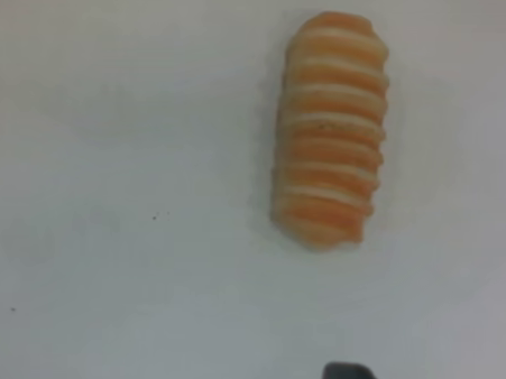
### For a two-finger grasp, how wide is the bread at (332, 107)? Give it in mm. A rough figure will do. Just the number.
63

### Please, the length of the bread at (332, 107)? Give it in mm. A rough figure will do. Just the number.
144

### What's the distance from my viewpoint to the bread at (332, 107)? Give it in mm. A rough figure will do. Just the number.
392

